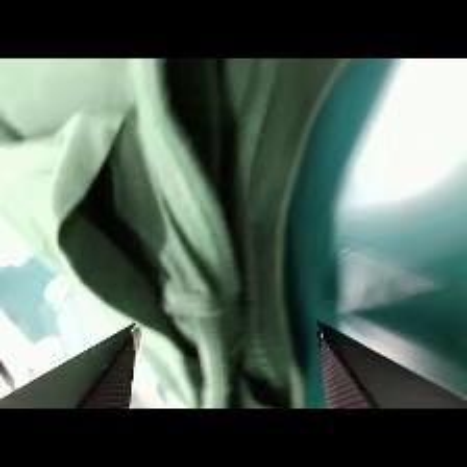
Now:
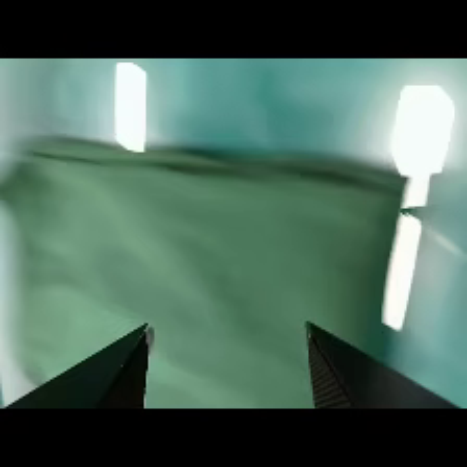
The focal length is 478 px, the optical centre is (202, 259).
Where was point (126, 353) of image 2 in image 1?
on the gripper
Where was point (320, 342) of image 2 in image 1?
on the gripper
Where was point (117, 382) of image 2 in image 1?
on the gripper
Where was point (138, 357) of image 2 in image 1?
on the gripper
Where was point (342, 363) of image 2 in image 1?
on the gripper
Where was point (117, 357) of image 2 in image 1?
on the gripper
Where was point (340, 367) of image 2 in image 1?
on the gripper
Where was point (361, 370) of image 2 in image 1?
on the gripper
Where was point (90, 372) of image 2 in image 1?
on the gripper
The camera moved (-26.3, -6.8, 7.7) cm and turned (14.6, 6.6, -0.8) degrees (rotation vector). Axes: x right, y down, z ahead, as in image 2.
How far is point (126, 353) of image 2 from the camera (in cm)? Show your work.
Same point in image 1: it moves with the camera, so can't triangulate
Depth ~ 13.8 cm
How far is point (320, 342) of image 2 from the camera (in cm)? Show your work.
Same point in image 1: it moves with the camera, so can't triangulate
Depth ~ 14.5 cm
